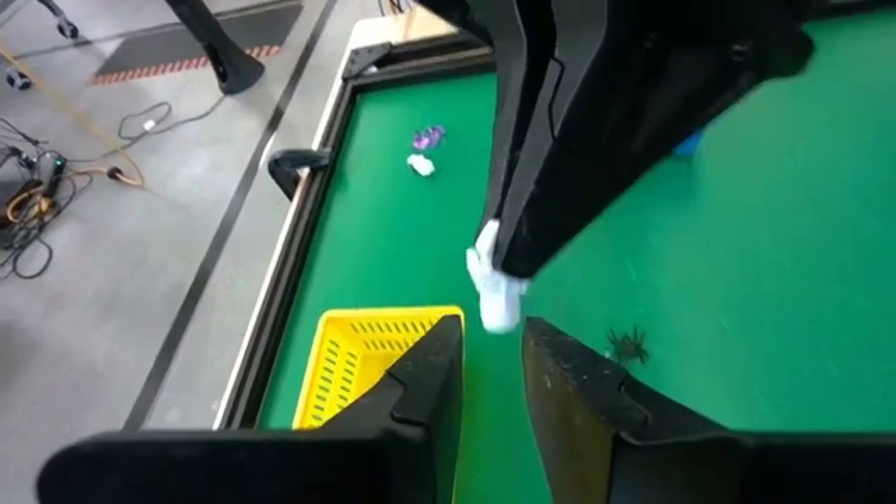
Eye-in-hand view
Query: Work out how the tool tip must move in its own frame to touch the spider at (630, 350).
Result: right by 119 millimetres, down by 121 millimetres, forward by 189 millimetres
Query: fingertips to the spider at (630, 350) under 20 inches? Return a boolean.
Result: true
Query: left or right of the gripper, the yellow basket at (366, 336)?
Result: left
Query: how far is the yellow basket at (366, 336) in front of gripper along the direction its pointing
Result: 219 millimetres
